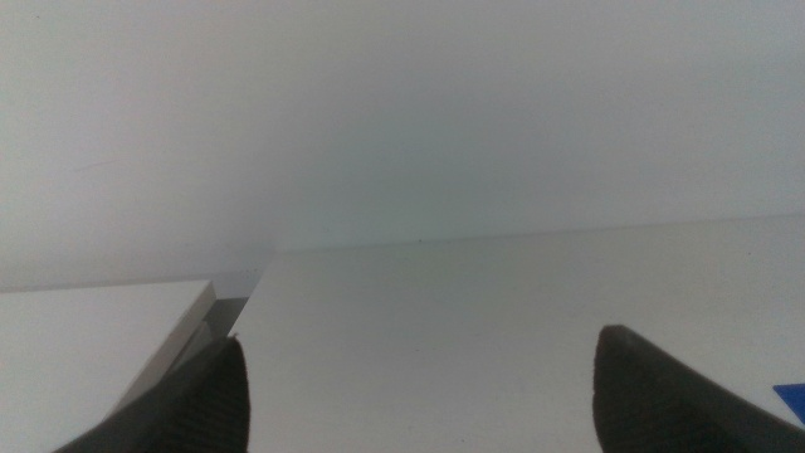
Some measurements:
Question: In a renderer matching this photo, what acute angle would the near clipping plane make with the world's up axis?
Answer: about 22°

